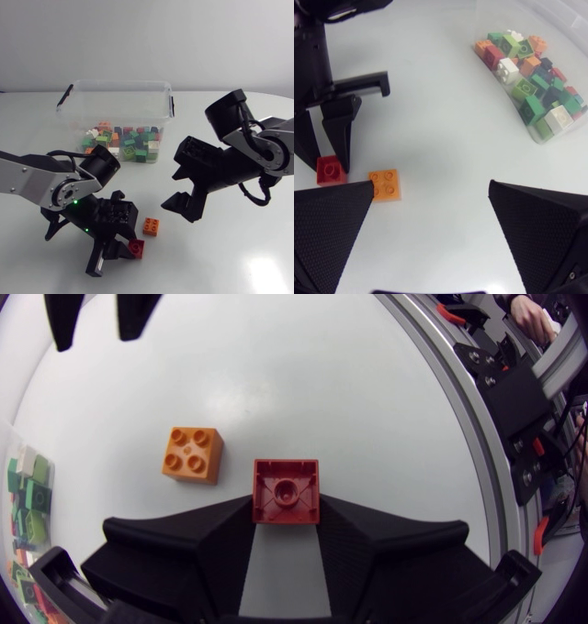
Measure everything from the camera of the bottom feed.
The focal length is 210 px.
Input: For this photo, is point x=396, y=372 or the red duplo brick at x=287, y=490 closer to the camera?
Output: The red duplo brick at x=287, y=490 sits closer.
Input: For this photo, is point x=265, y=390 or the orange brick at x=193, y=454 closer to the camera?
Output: The orange brick at x=193, y=454 sits closer.
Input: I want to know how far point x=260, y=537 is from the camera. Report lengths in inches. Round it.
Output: Its depth is about 4 inches.
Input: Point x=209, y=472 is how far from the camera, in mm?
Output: It's roughly 115 millimeters from the lens.
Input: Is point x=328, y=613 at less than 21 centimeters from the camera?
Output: yes
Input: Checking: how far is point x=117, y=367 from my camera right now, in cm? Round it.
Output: Roughly 17 centimeters from the viewpoint.
